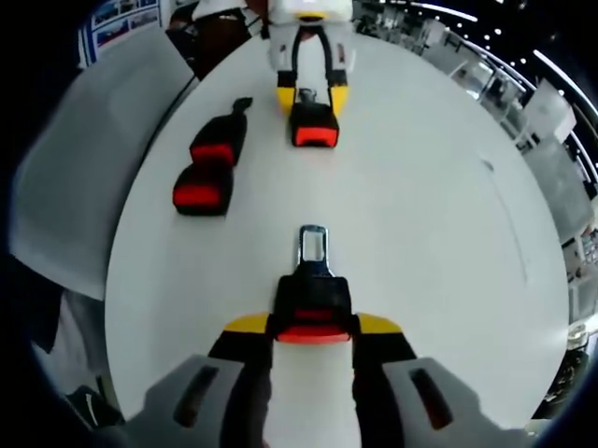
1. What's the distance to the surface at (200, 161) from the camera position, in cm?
16.1cm
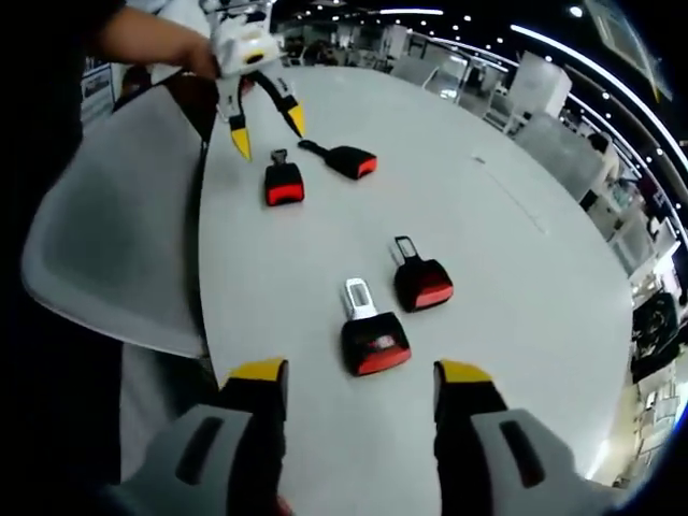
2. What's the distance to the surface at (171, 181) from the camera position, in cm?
22.8cm
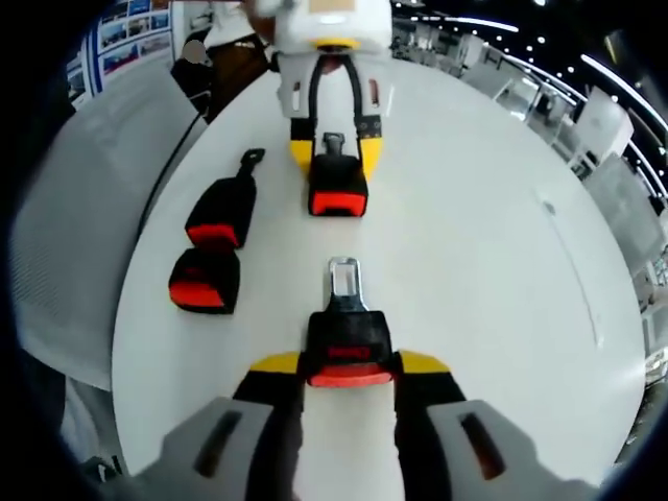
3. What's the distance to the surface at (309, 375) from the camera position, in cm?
10.6cm
